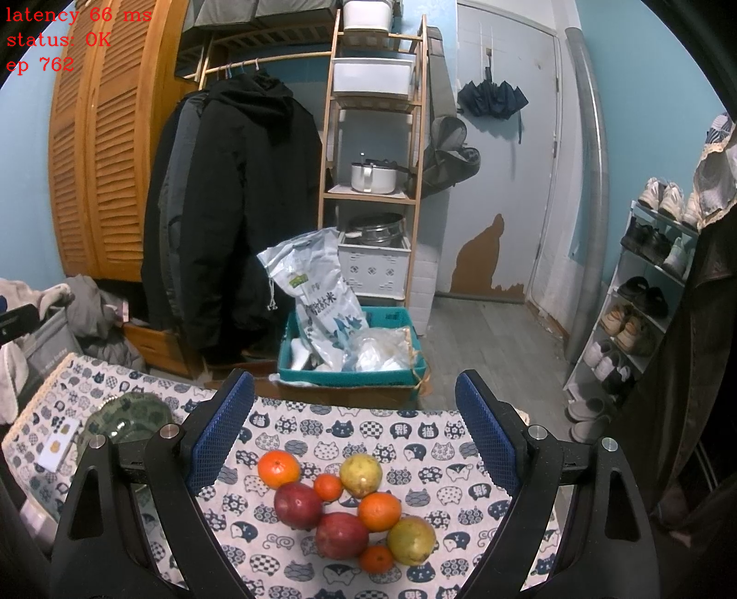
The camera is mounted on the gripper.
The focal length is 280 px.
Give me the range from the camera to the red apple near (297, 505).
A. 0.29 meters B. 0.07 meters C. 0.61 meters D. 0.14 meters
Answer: A. 0.29 meters
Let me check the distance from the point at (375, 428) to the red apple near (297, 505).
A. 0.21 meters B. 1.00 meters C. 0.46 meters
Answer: A. 0.21 meters
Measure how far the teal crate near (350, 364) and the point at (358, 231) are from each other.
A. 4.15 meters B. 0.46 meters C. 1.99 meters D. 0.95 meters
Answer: B. 0.46 meters
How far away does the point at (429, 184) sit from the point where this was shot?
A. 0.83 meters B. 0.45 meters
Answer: A. 0.83 meters
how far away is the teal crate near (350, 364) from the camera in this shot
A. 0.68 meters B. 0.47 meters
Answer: A. 0.68 meters
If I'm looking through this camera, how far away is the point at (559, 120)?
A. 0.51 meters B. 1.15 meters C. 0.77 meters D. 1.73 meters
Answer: B. 1.15 meters
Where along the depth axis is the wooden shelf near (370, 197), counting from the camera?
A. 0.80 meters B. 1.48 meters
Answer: A. 0.80 meters
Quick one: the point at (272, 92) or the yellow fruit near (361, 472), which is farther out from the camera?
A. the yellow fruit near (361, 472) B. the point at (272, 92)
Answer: B. the point at (272, 92)
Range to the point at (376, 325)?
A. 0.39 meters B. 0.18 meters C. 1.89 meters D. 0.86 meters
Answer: D. 0.86 meters
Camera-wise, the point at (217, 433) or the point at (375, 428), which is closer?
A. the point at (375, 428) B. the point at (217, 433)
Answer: B. the point at (217, 433)
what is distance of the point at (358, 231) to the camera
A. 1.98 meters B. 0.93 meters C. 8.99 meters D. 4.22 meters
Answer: B. 0.93 meters
